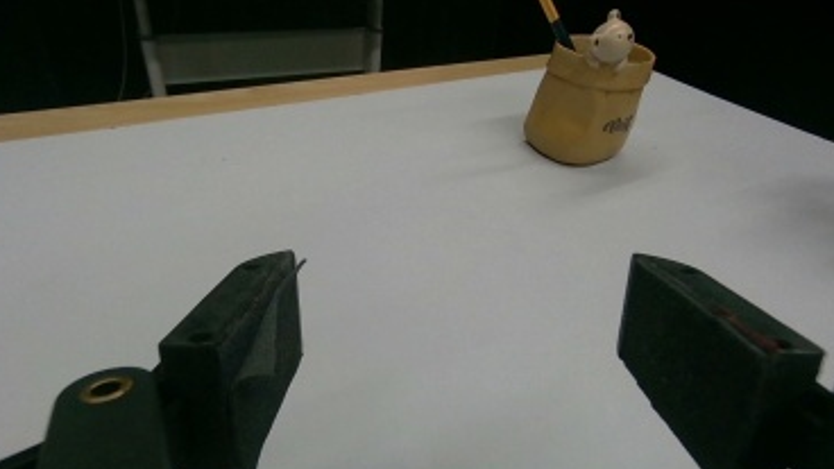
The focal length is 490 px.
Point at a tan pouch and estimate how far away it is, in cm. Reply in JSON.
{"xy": [581, 118], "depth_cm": 35.7}
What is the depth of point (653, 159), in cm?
40.8
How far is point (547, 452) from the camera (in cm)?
19.0
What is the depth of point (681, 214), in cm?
34.3
